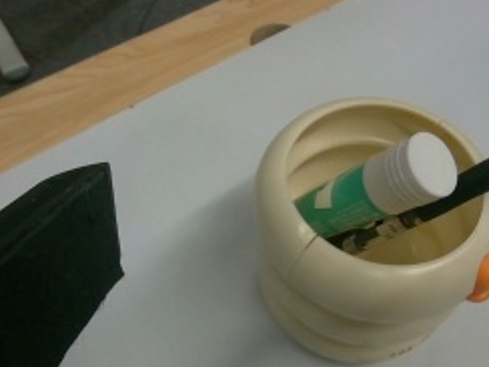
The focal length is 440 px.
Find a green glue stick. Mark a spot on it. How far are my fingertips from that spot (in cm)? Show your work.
Where the fingertips would meet: pixel (323, 194), depth: about 11.4 cm
Green glue stick: pixel (405, 177), depth: about 15.6 cm
Forward = object depth - fingertip depth = 15.6 - 11.4 = 4.2 cm
Right of the fingertips: about 3.3 cm
Down from the fingertips: about -0.3 cm
Total distance = sqrt(forward^2 + right^2 + down^2) = sqrt(4.2^2 + 3.3^2 + (-0.3)^2) = 5.3 cm
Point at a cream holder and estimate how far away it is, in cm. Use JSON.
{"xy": [359, 305], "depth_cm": 15.6}
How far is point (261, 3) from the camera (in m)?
0.44
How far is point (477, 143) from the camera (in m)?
0.31
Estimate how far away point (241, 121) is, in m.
0.32
